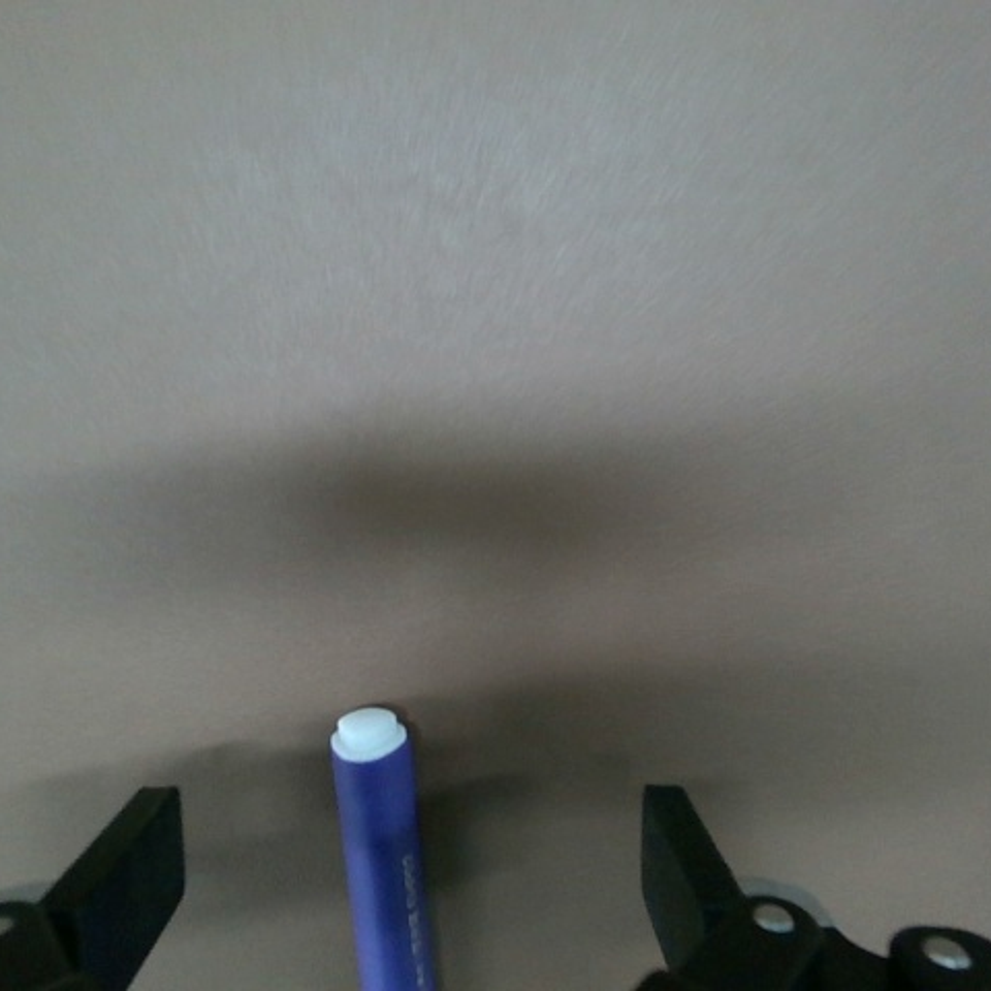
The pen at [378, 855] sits 13 millimeters from the gripper's fingertips.
